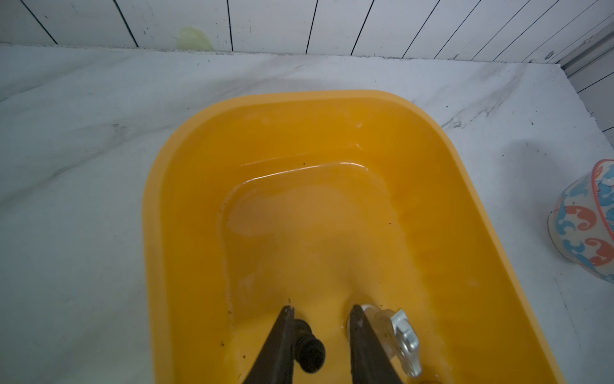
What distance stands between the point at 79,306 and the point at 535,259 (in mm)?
355

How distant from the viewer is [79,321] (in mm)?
110

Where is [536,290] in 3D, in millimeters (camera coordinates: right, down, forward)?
(205, 85, 202)

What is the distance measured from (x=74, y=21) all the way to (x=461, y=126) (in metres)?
0.351

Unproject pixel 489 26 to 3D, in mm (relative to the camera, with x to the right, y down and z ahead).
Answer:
(217, -198, 273)

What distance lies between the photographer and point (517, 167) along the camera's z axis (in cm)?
24.8

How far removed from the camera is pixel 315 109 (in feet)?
0.396

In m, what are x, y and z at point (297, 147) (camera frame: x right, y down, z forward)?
(-0.013, -0.029, 0.145)

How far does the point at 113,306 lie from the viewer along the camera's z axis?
0.115 metres

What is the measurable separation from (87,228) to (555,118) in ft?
1.705

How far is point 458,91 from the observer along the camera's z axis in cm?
26.1

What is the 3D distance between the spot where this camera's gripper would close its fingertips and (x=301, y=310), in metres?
0.048

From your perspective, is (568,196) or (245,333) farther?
(568,196)

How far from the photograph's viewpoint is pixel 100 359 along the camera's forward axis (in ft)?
0.356

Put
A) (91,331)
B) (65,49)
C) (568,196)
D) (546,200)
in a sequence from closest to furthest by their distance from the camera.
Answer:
(91,331), (65,49), (568,196), (546,200)

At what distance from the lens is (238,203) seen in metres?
0.144

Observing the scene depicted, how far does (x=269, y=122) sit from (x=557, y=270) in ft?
1.005

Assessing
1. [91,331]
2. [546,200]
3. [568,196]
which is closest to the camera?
[91,331]

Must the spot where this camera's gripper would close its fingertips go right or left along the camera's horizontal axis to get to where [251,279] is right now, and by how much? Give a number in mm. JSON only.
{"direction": "left", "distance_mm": 41}

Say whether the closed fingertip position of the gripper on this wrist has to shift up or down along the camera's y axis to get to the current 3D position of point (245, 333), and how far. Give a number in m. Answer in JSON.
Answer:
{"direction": "down", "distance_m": 0.025}

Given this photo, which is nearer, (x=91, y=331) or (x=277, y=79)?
(x=91, y=331)

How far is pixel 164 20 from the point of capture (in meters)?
0.172

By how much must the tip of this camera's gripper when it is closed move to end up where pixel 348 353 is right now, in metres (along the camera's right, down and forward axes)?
(0.019, 0.045, 0.043)

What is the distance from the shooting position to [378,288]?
15.7 centimetres

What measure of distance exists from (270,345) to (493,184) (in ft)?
0.854

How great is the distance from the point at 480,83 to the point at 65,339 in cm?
42.6

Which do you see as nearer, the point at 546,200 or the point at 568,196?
the point at 568,196
